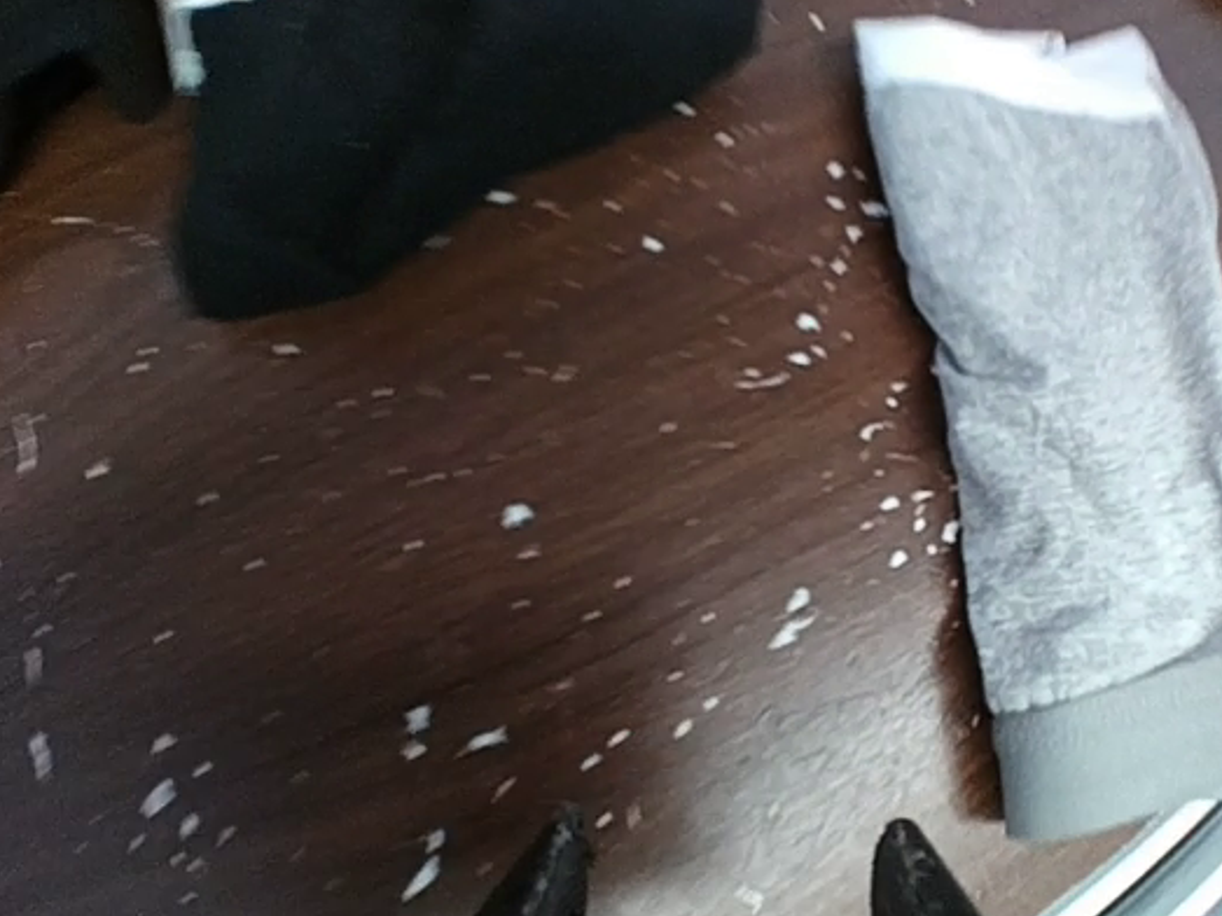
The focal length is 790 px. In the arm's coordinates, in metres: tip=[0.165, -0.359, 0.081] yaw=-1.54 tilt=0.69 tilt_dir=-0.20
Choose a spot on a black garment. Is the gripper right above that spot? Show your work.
Black garment: at (377, 92)
Where the gripper would land: (666, 769)
Gap right in the image ≈ -0.073 m
Gap up in the image ≈ 0.144 m
Image right, in the arm's axes = (cos(yaw), sin(yaw)) = (cos(-1.54), sin(-1.54)) = (0.031, -1.000)
Image up, in the arm's axes = (-sin(yaw), cos(yaw)) = (1.000, 0.031)
Move = gap right · image right + gap up · image up = -0.073 · (0.031, -1.000) + 0.144 · (1.000, 0.031) = (0.142, 0.077) m
Goal = tip + move = (0.165, -0.359) + (0.142, 0.077) = (0.307, -0.282) m
Length of the move = √(0.142² + 0.077²) = 0.162 m
Lined up (within 0.02 m)? 0.162 ≥ 0.02, so no
